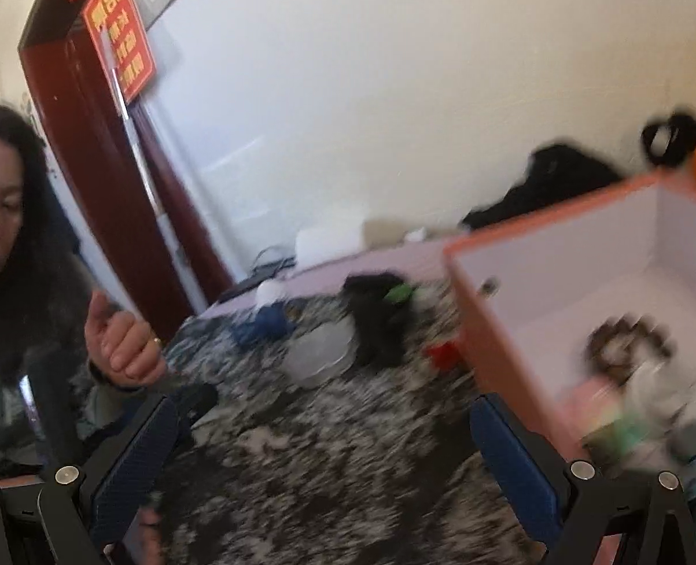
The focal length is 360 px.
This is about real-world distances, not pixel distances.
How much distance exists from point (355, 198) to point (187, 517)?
70.0cm

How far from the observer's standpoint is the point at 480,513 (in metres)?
0.214

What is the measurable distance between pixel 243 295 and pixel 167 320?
1150 millimetres

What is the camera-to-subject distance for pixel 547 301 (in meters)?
0.348

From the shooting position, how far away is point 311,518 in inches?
10.19

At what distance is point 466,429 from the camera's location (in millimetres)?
290

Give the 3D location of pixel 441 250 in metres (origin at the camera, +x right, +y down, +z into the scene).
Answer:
(0.170, -0.058, 0.631)

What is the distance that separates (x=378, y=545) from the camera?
21.9cm

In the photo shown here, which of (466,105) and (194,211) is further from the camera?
(194,211)

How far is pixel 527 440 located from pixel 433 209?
695 mm

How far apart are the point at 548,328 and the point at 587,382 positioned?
10.1 cm

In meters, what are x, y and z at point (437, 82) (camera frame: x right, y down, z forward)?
(0.173, -0.375, 0.583)

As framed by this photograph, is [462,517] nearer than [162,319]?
Yes

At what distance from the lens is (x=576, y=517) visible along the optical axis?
0.049 meters

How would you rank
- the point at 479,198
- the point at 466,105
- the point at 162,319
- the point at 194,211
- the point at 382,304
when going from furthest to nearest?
the point at 162,319, the point at 194,211, the point at 479,198, the point at 466,105, the point at 382,304

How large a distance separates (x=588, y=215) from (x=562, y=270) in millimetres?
66

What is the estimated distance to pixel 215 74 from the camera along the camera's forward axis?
2.470ft

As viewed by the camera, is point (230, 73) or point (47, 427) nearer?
point (47, 427)

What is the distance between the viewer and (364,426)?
0.338 m

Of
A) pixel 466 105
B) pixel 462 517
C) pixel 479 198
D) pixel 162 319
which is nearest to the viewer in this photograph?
pixel 462 517

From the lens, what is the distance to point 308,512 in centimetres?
26.5

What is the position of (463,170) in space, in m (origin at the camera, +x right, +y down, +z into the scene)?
(0.231, -0.221, 0.660)

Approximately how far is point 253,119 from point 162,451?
85.2 centimetres
